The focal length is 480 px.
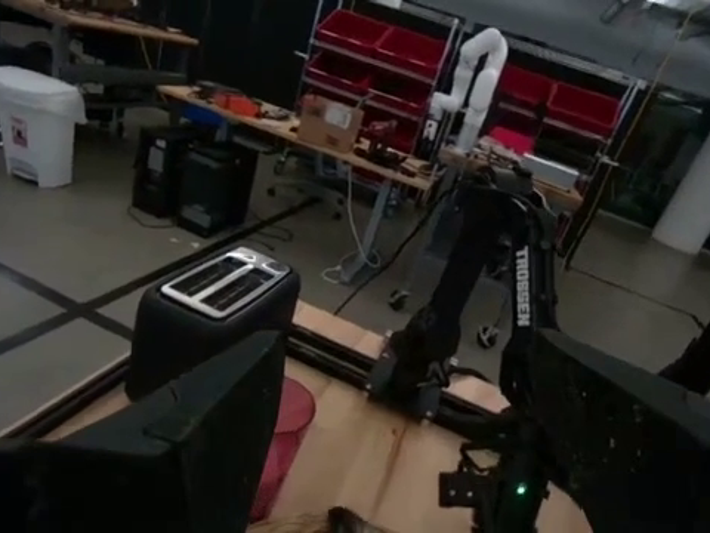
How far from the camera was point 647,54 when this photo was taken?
4.079 meters

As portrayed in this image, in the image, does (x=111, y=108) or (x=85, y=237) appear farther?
(x=111, y=108)

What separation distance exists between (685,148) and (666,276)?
4.348ft

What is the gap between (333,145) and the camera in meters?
2.643

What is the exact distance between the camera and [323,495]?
0.598 meters

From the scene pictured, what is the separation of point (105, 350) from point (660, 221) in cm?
541.4

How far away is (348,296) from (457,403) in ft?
6.311

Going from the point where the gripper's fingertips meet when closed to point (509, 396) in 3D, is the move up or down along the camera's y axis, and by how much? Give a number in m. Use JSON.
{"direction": "down", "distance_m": 0.126}

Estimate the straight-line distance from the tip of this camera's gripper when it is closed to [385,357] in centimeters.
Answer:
74.4

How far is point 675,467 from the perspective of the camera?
62mm

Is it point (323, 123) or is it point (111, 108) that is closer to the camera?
point (323, 123)

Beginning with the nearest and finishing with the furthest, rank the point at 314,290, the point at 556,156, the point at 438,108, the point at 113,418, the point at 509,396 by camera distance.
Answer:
the point at 113,418, the point at 509,396, the point at 438,108, the point at 314,290, the point at 556,156

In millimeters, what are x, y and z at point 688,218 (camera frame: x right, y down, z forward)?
(3575, -516, 4966)

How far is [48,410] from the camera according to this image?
0.580 metres

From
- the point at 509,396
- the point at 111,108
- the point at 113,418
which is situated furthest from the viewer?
the point at 111,108

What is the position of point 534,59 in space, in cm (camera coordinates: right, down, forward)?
(142.3, -163.1, 372.7)

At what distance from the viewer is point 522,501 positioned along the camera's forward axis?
485mm

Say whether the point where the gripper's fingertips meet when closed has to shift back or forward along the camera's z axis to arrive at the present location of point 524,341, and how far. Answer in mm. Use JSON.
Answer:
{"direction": "forward", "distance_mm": 422}

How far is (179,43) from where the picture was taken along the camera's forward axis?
3.586 metres

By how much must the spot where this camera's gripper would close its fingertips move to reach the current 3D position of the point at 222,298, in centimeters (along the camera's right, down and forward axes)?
(-17.9, 2.0, 49.8)

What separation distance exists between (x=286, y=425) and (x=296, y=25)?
388.7 cm

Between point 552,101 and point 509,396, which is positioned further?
point 552,101

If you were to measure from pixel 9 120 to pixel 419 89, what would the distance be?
257.1 centimetres

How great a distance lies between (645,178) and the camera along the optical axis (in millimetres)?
4970

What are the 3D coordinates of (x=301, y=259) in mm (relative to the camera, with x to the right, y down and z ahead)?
(-329, -41, 2982)

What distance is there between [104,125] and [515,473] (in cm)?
438.2

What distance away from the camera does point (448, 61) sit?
3.519 meters
